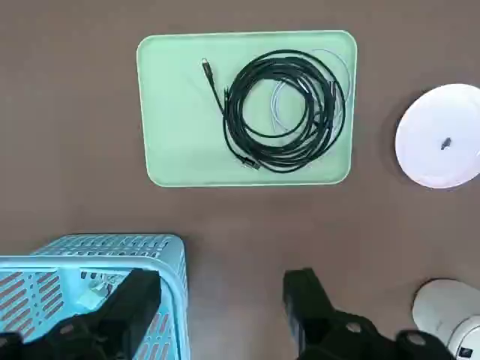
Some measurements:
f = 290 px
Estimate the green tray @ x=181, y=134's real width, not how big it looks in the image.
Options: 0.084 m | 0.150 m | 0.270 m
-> 0.270 m
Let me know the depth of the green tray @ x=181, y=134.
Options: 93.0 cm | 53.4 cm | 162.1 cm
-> 53.4 cm
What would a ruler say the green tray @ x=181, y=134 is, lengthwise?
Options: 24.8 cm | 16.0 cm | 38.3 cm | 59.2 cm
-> 38.3 cm
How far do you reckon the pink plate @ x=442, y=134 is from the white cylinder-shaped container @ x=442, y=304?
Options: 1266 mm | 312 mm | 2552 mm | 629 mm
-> 312 mm
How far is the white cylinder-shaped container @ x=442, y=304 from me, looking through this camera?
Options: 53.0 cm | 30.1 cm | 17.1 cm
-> 53.0 cm
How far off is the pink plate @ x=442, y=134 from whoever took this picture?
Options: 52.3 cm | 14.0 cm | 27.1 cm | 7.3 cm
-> 52.3 cm
